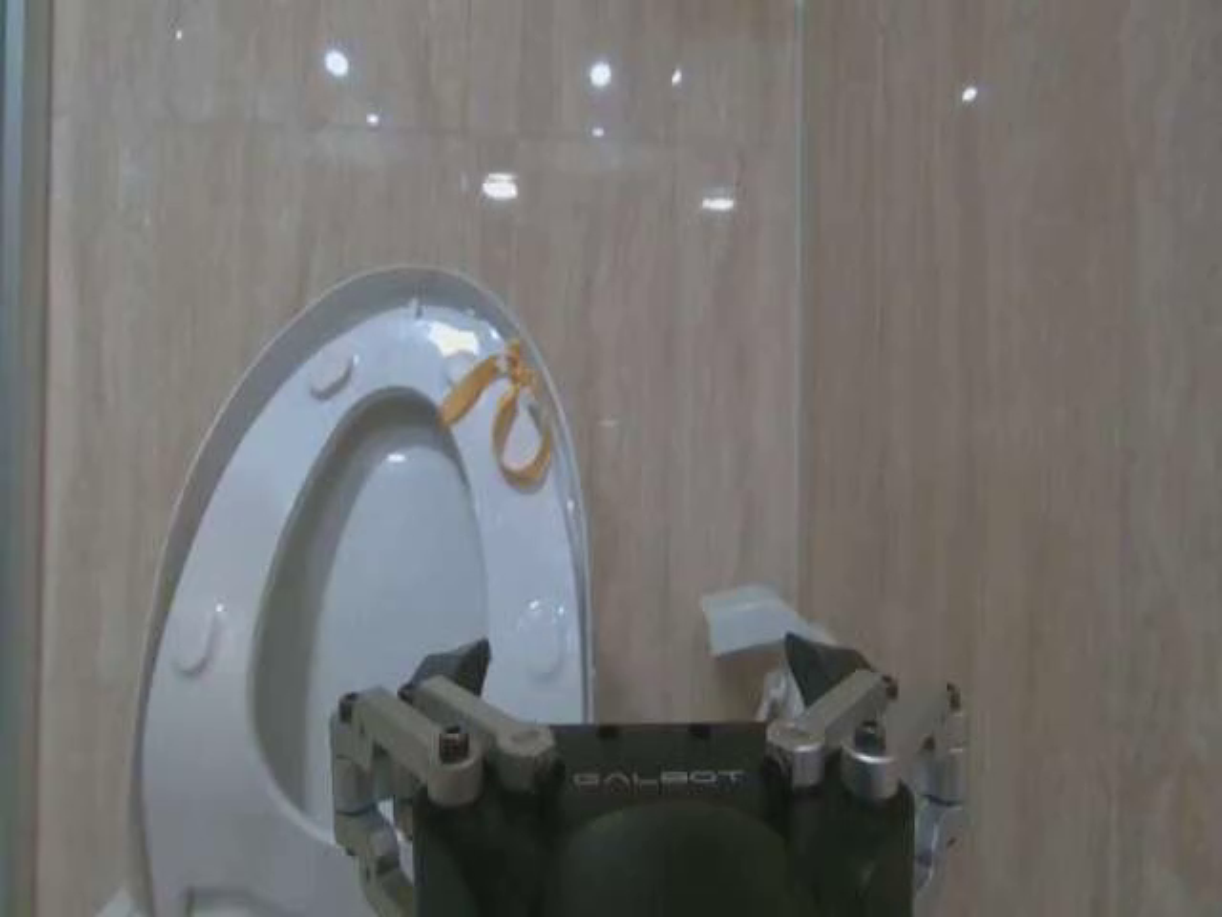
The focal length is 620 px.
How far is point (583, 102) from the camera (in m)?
0.888
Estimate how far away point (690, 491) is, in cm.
84.9
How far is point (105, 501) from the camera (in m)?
0.817
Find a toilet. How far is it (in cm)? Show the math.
Pixel: (358, 533)
Opposite edges: (157, 592), (587, 592)
Span in the image = 587 − 157 = 430 px
Real span ≈ 38.1 cm
Distance from the camera = focal length × real span ÷ span in the image = 620 × 38.1 ÷ 430 = 54.9 cm
